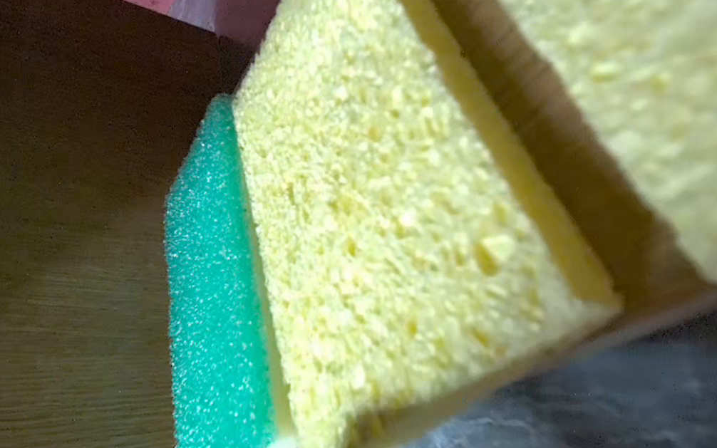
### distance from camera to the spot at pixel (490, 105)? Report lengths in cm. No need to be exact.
roughly 8 cm

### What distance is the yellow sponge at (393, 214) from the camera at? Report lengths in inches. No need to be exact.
roughly 4 in

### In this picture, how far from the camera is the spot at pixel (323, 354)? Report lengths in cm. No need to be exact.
roughly 11 cm

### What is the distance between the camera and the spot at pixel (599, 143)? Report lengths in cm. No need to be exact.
roughly 6 cm

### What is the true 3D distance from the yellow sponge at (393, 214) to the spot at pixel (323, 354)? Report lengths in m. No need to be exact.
roughly 0.04 m

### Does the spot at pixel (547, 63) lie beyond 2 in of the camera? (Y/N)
Y

